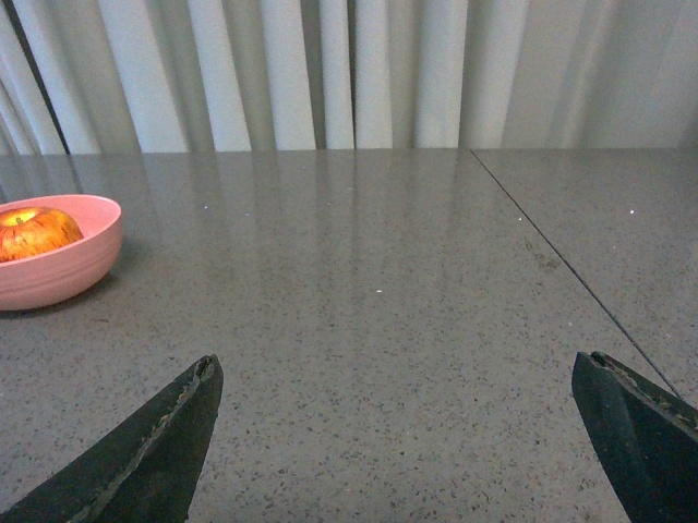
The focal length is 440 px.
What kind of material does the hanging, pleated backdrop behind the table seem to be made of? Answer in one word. Fabric
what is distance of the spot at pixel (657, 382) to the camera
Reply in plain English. Looks like 0.262 m.
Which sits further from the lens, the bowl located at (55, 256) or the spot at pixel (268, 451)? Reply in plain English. The bowl located at (55, 256).
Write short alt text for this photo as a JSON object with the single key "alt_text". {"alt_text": "A pink bowl holding a red and yellow apple on a speckled grey surface, with two dark gripper fingers in the foreground."}
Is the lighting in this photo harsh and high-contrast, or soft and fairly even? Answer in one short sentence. The lighting is soft and fairly even.
